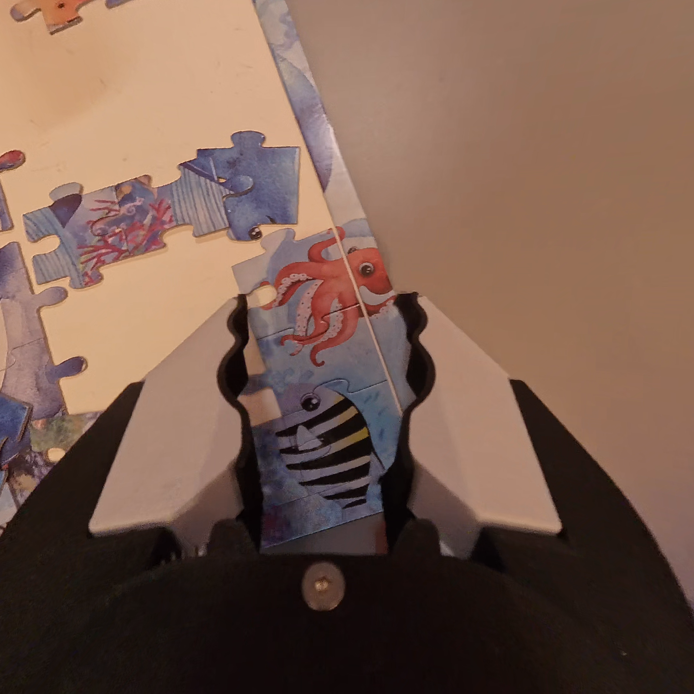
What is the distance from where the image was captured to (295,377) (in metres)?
0.156

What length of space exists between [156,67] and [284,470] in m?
0.190

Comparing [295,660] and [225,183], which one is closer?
[295,660]

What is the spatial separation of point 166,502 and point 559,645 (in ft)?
0.196

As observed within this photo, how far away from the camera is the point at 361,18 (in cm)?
15.5

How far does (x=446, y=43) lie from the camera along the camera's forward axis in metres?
0.154

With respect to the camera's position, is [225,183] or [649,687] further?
[225,183]

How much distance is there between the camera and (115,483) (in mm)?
65

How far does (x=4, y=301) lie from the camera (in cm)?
16.0

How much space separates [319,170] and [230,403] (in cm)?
11.7

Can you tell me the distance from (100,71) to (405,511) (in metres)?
0.238

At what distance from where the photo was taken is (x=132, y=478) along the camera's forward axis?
66 mm

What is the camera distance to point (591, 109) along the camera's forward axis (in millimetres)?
152

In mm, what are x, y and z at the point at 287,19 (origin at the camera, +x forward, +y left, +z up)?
(156, 27, 146)

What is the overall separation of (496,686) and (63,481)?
0.238ft

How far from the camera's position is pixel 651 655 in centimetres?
5.1

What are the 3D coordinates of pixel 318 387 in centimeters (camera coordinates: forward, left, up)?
(15.6, 1.3, -1.7)

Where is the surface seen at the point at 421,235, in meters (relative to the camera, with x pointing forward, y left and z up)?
(0.155, -0.030, 0.047)

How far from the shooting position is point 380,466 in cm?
15.5
